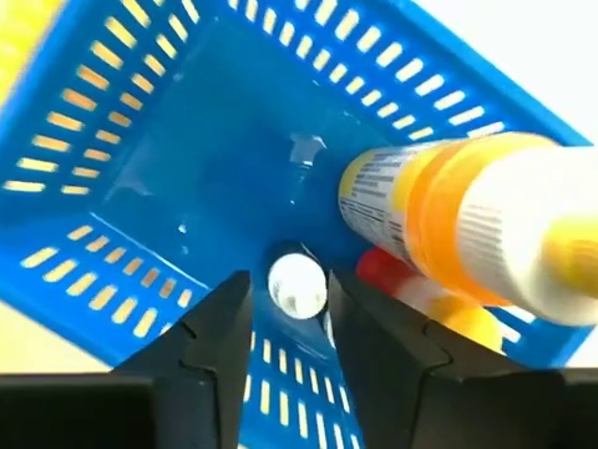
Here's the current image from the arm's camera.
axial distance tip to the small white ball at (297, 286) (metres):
0.009
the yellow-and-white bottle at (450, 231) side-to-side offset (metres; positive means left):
-0.026
